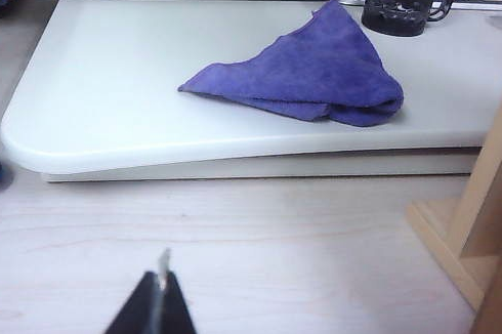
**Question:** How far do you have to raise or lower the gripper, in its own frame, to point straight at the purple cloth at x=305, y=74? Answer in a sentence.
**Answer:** It's 8.1 centimetres down in the gripper's frame.

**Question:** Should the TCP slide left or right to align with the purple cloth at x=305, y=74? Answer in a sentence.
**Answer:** For the purple cloth at x=305, y=74, it's right.

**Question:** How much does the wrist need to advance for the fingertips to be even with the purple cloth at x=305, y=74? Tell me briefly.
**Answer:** About 27.0 centimetres.

